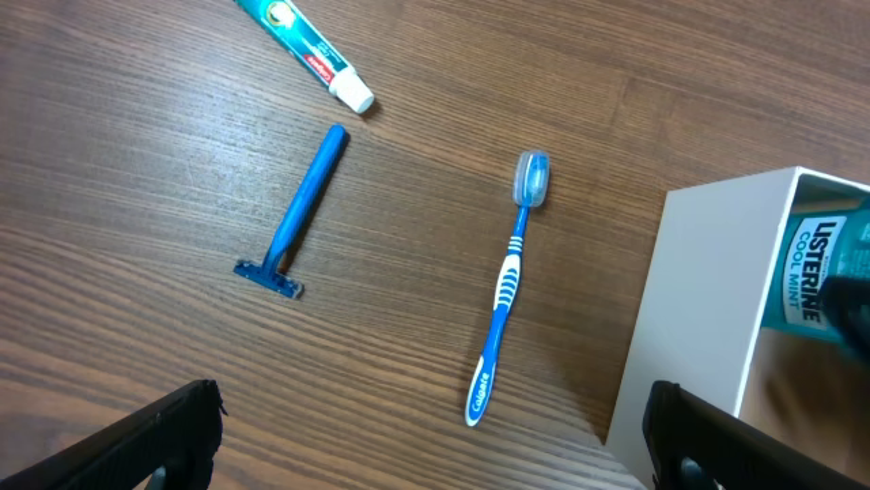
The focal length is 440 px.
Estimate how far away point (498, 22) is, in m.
0.30
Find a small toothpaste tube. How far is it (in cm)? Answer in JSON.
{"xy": [355, 93], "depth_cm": 27.4}
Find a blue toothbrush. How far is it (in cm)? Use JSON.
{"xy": [533, 168], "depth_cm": 27.8}
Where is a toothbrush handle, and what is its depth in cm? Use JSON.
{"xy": [509, 278], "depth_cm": 28.5}
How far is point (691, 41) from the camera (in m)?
0.31
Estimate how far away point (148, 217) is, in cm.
28.1
